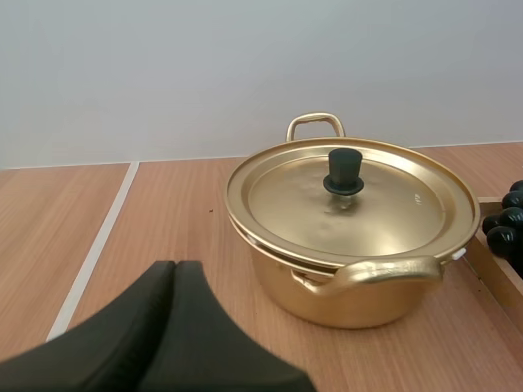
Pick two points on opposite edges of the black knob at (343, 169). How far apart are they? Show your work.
Actual span ≈ 3.3 cm
Edge pixels: (343, 148), (343, 195)
Span in the image = 195 − 148 = 47 px
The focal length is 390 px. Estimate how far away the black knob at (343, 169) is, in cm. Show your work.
Depth = focal length × actual span ÷ span in the image = 390 × 3.3 ÷ 47 = 27.4 cm
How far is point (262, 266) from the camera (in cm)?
26.8
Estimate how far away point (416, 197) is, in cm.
26.7
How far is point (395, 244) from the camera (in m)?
0.230
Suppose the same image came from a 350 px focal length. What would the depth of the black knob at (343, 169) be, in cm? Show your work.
Depth = focal length × actual span ÷ span in the image = 350 × 3.3 ÷ 47 = 24.6 cm
